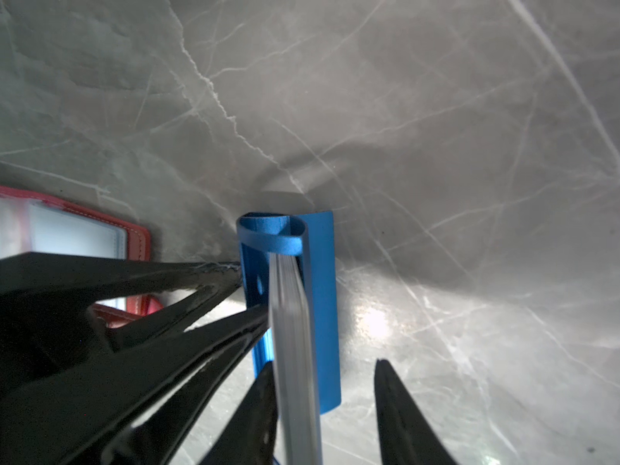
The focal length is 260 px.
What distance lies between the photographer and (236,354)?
0.11m

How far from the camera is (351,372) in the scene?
146 mm

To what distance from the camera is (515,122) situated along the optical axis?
0.338 ft

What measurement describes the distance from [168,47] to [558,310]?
0.22 m

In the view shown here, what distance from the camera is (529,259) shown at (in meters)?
0.11

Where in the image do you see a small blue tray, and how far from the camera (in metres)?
(321, 281), 0.127 metres

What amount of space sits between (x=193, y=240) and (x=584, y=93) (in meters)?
0.19

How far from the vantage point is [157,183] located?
149mm

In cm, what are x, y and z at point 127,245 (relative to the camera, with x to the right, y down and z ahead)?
(-11.0, 0.7, 16.1)

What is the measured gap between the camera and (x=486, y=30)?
9.8cm

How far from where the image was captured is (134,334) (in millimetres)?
111

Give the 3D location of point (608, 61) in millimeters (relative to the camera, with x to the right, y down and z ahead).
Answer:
(112, -60, 92)

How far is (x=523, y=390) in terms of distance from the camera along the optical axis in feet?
0.41

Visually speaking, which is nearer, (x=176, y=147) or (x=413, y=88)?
(x=413, y=88)

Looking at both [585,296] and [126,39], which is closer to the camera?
[585,296]

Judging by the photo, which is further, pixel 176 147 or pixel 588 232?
pixel 176 147

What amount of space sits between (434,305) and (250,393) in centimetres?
9.4

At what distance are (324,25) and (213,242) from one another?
11.4 cm
